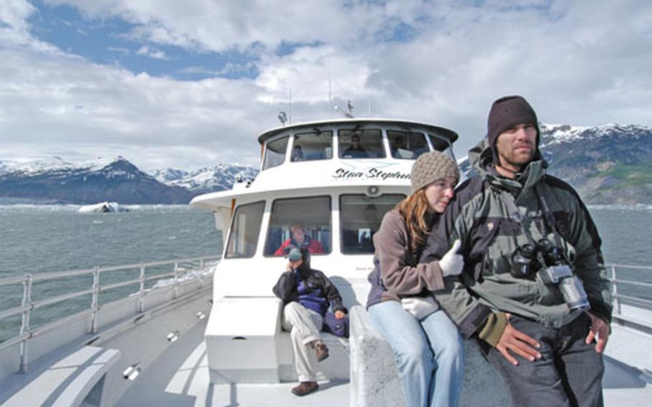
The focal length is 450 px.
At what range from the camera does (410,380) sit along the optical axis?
219 centimetres

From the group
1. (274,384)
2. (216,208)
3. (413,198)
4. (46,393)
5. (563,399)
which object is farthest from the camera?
(216,208)

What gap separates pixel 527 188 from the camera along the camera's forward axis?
7.26 feet

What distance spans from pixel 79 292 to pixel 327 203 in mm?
3174

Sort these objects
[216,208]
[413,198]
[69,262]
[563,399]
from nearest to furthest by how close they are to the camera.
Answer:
[563,399], [413,198], [216,208], [69,262]

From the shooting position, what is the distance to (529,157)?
2.23 meters

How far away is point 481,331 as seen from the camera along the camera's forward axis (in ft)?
7.25

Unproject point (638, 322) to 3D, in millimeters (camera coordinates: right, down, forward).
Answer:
(3981, 1509, 5750)

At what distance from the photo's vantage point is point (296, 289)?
511cm

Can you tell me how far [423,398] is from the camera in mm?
2195

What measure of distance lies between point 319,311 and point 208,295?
16.4 feet

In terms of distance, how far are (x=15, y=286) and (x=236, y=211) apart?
1810cm

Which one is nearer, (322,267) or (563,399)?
(563,399)

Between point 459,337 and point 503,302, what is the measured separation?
0.28 m

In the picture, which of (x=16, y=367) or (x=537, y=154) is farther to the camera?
(x=16, y=367)

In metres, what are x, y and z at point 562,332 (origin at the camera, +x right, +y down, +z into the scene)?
(1.11, 0.61, 2.12)

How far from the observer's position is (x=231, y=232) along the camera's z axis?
6652mm

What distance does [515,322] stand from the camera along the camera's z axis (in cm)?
216

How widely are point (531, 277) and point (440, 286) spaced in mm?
424

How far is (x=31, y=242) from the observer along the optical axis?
43531mm

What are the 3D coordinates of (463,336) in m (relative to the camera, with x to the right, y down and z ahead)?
(0.71, 0.68, 2.31)

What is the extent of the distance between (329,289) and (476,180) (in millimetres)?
3107
